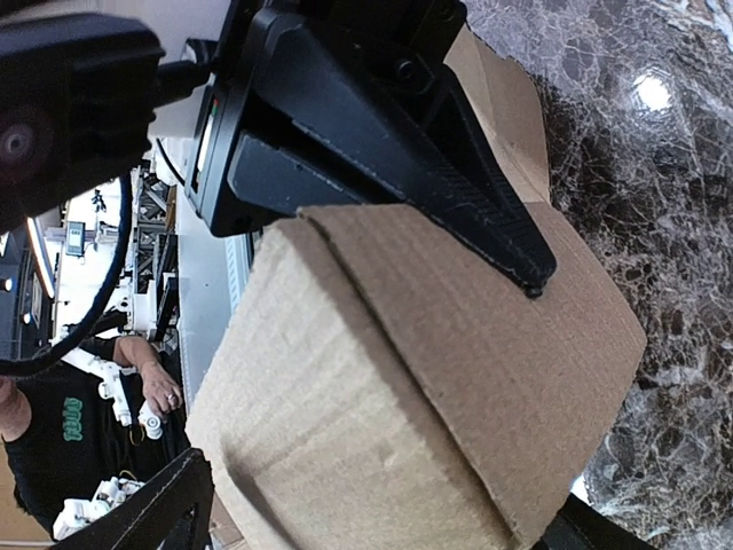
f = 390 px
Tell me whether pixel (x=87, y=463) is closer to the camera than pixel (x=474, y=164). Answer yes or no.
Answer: No
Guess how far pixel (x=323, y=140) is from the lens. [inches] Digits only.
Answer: 3.2
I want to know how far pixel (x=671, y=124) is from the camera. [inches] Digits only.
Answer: 3.7
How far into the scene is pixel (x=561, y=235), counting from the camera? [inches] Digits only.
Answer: 3.9
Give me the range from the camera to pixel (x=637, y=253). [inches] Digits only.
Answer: 4.3
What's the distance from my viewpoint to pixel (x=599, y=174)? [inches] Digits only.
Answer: 4.7
